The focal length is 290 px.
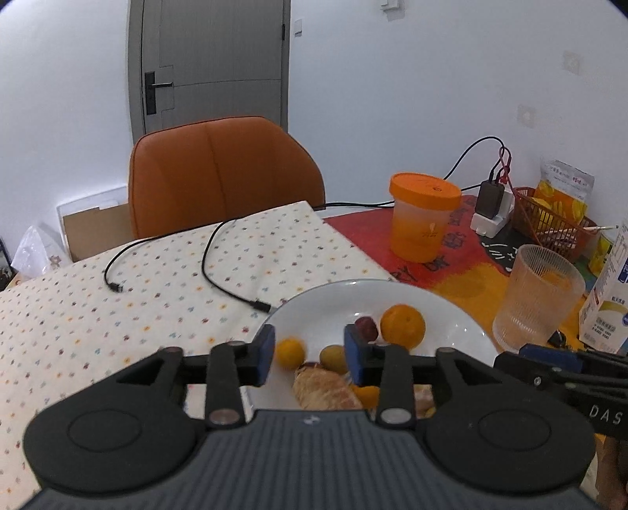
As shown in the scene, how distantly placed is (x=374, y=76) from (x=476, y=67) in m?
0.44

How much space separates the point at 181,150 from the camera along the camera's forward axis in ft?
1.70

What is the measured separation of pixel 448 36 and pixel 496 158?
0.40 metres

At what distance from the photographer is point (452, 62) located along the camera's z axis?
2.036ft

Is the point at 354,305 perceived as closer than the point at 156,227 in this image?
Yes

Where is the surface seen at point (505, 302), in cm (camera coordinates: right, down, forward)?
(20.2, 4.2, 25.3)

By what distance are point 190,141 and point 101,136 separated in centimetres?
107.6

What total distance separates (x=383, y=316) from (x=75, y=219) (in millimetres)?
1623

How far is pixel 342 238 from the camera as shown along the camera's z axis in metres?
0.43

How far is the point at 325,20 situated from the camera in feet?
3.32

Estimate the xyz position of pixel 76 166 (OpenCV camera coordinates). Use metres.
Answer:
(-1.229, -0.502, 1.103)

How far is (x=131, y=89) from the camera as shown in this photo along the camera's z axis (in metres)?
1.07

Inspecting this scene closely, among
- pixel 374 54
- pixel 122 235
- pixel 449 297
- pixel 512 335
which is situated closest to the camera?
pixel 512 335

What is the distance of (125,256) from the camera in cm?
37.5

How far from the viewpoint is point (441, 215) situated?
35.4 centimetres

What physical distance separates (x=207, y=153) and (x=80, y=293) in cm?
40.0

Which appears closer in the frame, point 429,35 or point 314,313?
point 314,313

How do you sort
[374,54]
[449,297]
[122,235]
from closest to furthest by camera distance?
[449,297], [374,54], [122,235]

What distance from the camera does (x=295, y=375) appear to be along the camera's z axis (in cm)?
21.6

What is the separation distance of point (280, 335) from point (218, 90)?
59.97 inches

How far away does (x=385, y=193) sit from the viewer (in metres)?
1.07

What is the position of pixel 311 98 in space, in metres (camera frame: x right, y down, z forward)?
(0.005, -0.826, 1.314)

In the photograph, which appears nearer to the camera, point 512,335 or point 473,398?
point 473,398
